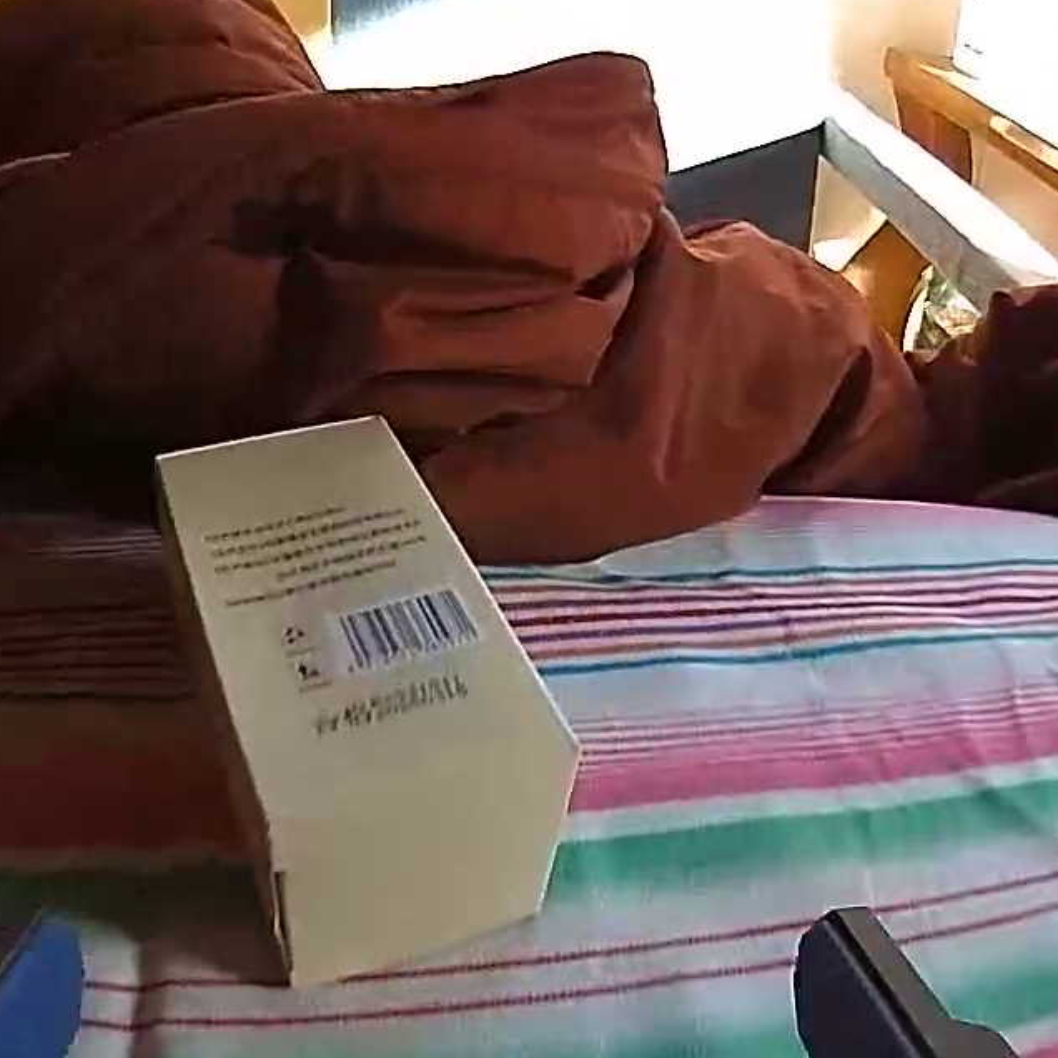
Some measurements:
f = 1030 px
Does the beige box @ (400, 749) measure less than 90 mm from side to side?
Yes.
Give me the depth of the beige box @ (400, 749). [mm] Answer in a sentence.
Relative to the camera, the beige box @ (400, 749) sits at a depth of 145 mm.
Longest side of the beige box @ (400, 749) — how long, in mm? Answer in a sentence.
From one end to the other, the beige box @ (400, 749) is roughly 100 mm.
